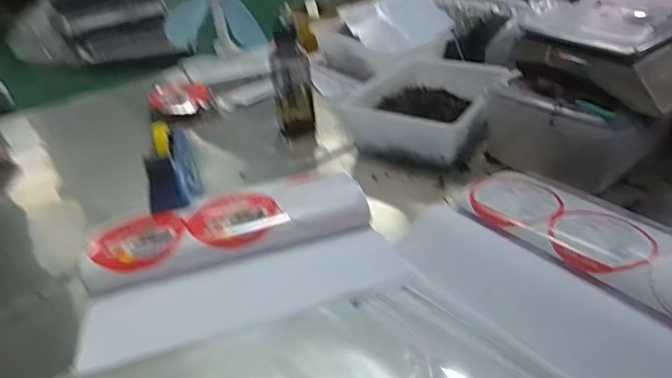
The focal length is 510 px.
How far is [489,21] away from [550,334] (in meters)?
1.09

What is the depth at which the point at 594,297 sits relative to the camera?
0.67m

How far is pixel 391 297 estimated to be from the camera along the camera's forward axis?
0.74m

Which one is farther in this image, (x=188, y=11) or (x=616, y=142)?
(x=188, y=11)

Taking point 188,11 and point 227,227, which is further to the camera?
point 188,11

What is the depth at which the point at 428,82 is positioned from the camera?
136.8 centimetres

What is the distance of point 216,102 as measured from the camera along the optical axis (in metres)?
1.40

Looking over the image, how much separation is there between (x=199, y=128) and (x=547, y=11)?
3.532ft

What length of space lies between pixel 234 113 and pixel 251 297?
0.62m

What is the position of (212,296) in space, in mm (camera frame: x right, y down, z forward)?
(-218, 193, 934)

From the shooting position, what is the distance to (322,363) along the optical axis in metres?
0.64

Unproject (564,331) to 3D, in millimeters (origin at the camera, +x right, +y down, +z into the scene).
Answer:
(301, 188, 639)

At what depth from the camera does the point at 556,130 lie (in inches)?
36.14

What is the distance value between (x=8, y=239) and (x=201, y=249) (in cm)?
57.8

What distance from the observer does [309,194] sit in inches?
36.53

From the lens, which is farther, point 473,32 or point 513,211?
point 473,32

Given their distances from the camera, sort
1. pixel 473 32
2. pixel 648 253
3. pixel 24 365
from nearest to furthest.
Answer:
pixel 648 253 → pixel 24 365 → pixel 473 32

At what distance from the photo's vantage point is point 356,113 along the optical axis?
3.678ft

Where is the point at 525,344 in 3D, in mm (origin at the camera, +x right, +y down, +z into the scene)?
(251, 205, 645)

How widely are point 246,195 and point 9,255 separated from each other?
0.59m

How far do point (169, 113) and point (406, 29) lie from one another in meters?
0.77

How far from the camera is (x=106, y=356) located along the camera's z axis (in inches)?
33.76

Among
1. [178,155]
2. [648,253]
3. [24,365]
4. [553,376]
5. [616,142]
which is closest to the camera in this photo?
[553,376]
